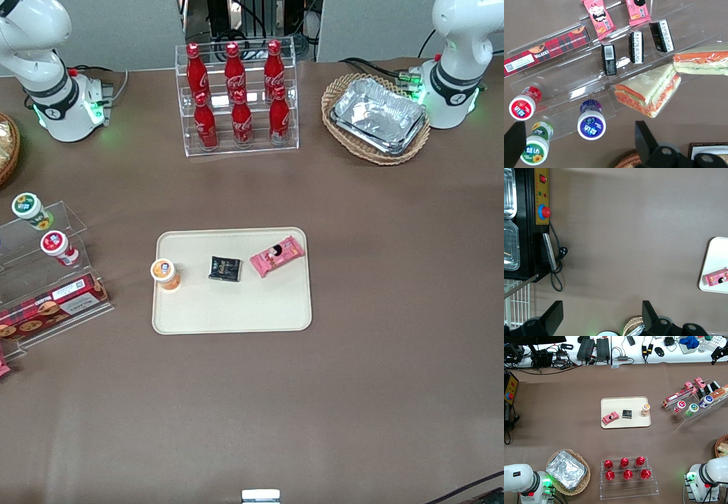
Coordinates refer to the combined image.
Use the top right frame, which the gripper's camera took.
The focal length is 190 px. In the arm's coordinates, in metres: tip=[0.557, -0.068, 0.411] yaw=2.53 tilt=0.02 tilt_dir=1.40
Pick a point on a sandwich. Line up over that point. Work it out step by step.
Sandwich: pixel (713, 62)
Going straight down, the gripper lands at: (590, 56)
Gap right in the picture ≈ 0.247 m
Gap up in the picture ≈ 0.008 m (as if seen from straight overhead; perspective puts the point's pixel below the landing spot)
Picture right, in the arm's axes = (cos(yaw), sin(yaw)) = (cos(2.53), sin(2.53)) = (-0.819, 0.574)
Picture up, in the arm's axes = (-sin(yaw), cos(yaw)) = (-0.574, -0.819)
Move = gap right × picture right + gap up × picture up = 0.247 × (-0.819, 0.574) + 0.008 × (-0.574, -0.819) = (-0.207, 0.135) m
Target = tip + move = (0.557, -0.068) + (-0.207, 0.135) = (0.350, 0.067) m
Distance to move = √((-0.207)² + 0.135²) = 0.247 m
Lined up already (within 0.02 m)? 0.247 ≥ 0.02, so no
